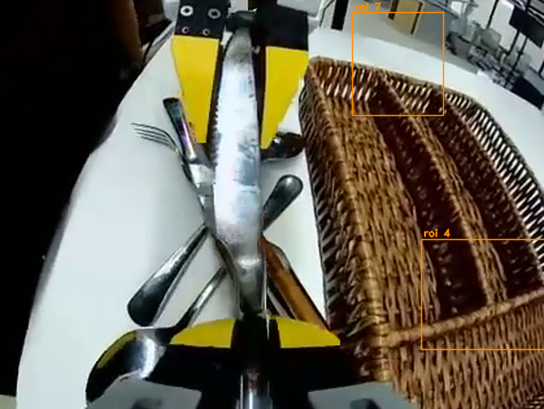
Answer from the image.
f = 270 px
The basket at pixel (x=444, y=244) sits 16.3 centimeters from the camera.
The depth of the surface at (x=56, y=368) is 10.6 centimeters.
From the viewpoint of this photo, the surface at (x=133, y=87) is 27.7 centimeters away.
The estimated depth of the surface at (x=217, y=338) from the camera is 9.4 centimeters.
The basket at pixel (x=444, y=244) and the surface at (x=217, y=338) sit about 15.8 centimeters from each other.
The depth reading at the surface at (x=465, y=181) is 23.0 centimeters.
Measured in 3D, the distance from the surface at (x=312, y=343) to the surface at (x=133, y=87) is 32.2 centimeters.
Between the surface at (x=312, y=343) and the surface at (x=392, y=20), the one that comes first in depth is the surface at (x=312, y=343).
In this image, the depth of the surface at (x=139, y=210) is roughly 18.2 centimeters.
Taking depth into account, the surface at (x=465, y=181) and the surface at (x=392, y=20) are 572.2 centimeters apart.
